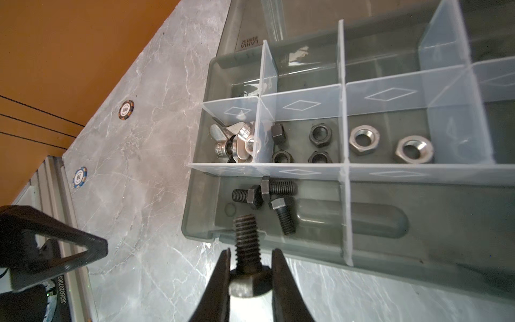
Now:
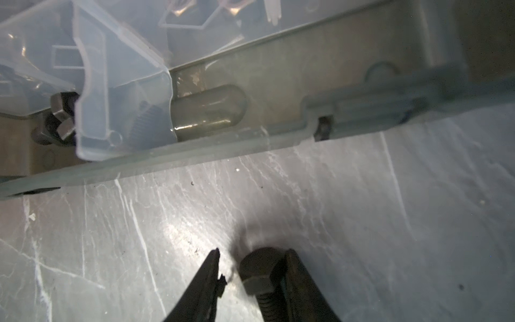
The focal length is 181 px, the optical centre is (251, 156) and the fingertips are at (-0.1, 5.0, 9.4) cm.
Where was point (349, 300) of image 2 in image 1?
out of view
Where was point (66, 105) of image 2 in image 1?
[271, 189]
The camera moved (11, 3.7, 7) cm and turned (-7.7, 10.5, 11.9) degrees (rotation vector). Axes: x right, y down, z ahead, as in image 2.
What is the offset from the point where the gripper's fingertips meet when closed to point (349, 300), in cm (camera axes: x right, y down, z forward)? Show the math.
Same point in image 1: out of view, so can't triangulate
Estimated depth ≈ 9.0 cm
Right of the camera ≈ 4.8 cm
Down from the camera ≈ 6.7 cm
From the fingertips = (right, down, depth) - fingertips = (4.8, 6.7, 9.0) - (-0.1, 5.0, 9.4) = (4.9, 1.7, -0.4) cm
Between the fingers? maybe
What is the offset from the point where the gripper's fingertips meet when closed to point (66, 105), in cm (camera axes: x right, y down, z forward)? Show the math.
Same point in image 1: (271, 189)
Lens distortion: small
Without the rotation = (271, 189) rotated by (7.7, -10.5, -11.9) degrees = (242, 163)
Parallax in x = 242 - 66 = 176 px
Pixels from centre = 242 - 251 = -9 px
Depth = (focal length · move right - pixels from centre · move ahead) / parallax = (181 · 11 - (-9) · 7) / 176 = (1991 - (-63)) / 176 = 2054 / 176 = 11.7 cm
Right of the camera ≈ -12.1 cm
Down from the camera ≈ -3.0 cm
From the fingertips = (right, down, depth) - fingertips = (-12.1, -3.0, 11.7) - (-0.1, 5.0, 9.4) = (-12.0, -8.0, 2.3) cm
Between the fingers? no
